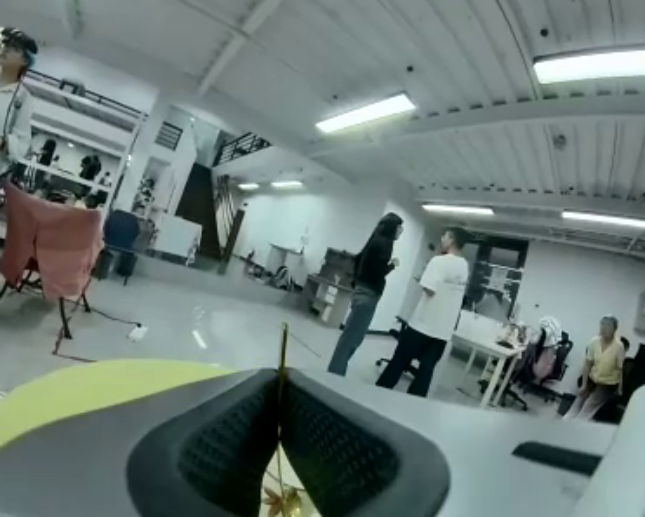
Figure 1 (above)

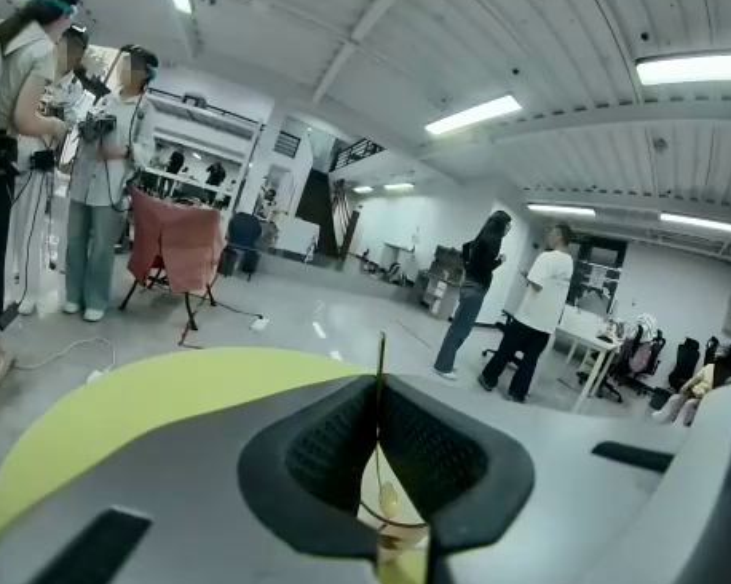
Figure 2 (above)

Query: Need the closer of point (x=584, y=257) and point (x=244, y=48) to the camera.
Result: point (x=244, y=48)
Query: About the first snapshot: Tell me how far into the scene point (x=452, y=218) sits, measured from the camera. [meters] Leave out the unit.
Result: 5.58
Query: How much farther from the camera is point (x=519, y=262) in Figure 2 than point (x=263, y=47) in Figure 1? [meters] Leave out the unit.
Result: 2.33
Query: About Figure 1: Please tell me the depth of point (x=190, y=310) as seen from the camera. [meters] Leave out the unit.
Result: 2.75
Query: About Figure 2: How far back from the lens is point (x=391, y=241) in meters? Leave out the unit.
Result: 5.70
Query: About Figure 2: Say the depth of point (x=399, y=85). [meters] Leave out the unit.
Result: 2.29
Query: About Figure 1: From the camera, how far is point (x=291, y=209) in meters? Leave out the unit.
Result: 5.77
